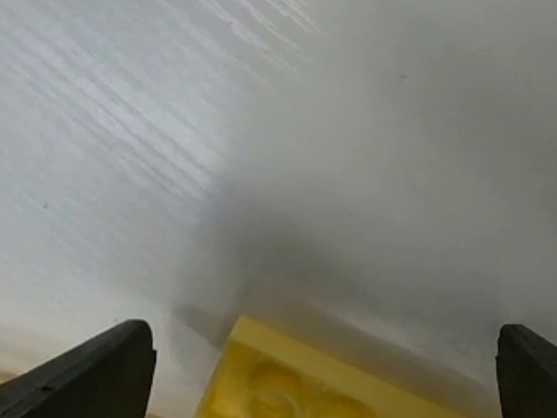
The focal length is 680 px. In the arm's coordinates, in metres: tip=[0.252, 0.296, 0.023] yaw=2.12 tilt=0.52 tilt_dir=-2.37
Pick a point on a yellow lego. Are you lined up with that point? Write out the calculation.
Yellow lego: at (288, 410)
Spot straight below the gripper: (328, 320)
Offset right in the image ≈ -0.008 m
Offset up in the image ≈ -0.019 m
Image right, in the arm's axes = (cos(yaw), sin(yaw)) = (cos(2.12), sin(2.12)) = (-0.522, 0.853)
Image up, in the arm's axes = (-sin(yaw), cos(yaw)) = (-0.853, -0.522)
Move = offset right × image right + offset up × image up = -0.008 × (-0.522, 0.853) + (-0.019) × (-0.853, -0.522) = (0.020, 0.003) m
Target = tip + move = (0.252, 0.296) + (0.020, 0.003) = (0.272, 0.299) m
Distance to move = √(0.020² + 0.003²) = 0.02022 m
Lined up (within 0.02 m)? 0.02022 ≥ 0.02, so no
